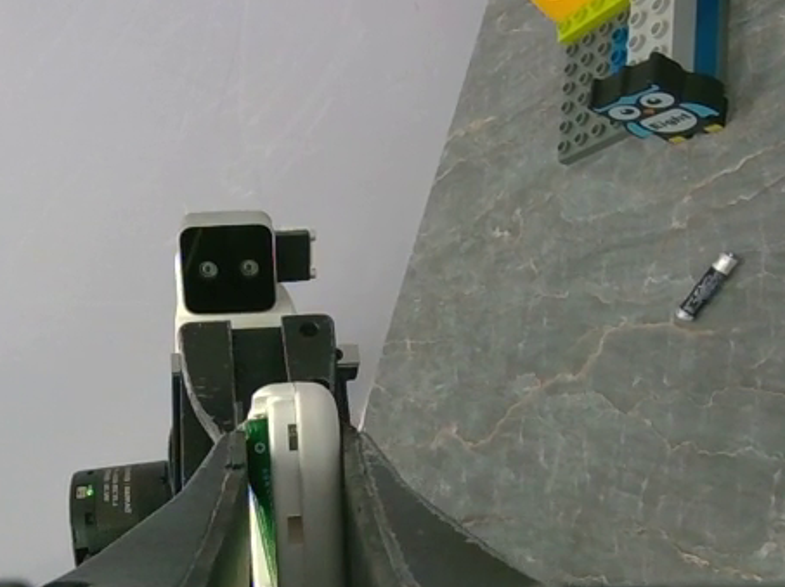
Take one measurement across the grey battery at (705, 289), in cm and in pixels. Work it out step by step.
Real size ≈ 4.3 cm
Endpoints: (683, 319), (732, 254)
Apparent size = √((732 − 683)² + (319 − 254)²) = 81 px
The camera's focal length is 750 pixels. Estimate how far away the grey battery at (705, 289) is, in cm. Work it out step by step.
Depth = focal length × real size / apparent size = 750 × 4.3 / 81 = 39.8 cm
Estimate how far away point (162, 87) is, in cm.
66.4
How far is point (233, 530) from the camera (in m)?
0.094
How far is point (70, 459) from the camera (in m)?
0.710
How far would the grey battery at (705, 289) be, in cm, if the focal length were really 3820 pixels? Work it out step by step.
Depth = focal length × real size / apparent size = 3820 × 4.3 / 81 = 202.8 cm
